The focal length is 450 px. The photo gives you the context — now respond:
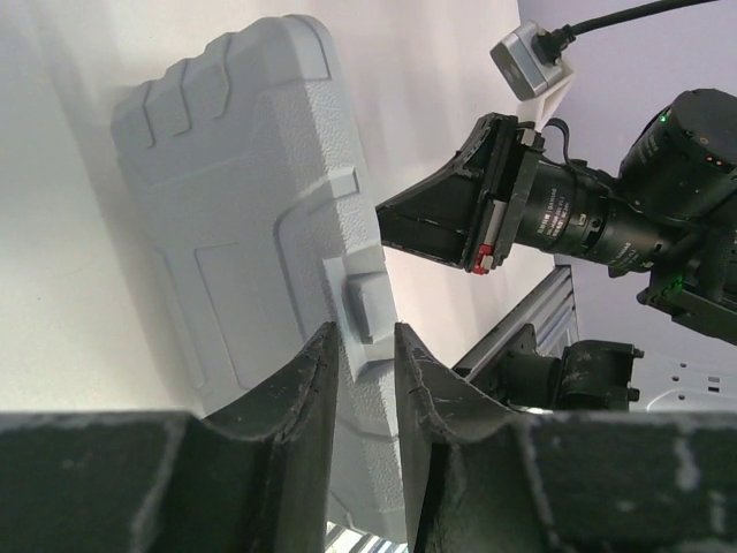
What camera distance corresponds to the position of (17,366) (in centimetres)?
19.4

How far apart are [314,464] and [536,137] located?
0.24m

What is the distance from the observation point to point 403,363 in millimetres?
109

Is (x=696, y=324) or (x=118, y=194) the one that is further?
(x=696, y=324)

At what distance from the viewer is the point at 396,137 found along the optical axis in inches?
16.18

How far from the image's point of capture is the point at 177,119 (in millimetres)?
174

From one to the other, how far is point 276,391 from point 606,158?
2.378ft

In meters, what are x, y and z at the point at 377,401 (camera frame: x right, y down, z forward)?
(0.002, 0.043, 0.156)

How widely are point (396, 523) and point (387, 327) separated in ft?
0.25

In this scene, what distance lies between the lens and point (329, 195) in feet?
0.48

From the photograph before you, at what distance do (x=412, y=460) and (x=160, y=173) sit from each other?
6.61 inches

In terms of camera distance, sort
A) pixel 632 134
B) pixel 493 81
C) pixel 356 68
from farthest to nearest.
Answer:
1. pixel 632 134
2. pixel 493 81
3. pixel 356 68

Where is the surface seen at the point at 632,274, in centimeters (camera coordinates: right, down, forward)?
(42.1, -0.4, 71.8)

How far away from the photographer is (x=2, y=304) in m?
0.19

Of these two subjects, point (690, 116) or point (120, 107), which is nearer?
point (120, 107)

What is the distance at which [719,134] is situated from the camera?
0.765 ft

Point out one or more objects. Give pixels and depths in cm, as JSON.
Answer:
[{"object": "latch", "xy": [367, 310], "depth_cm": 14.9}]

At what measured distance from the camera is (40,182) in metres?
0.20
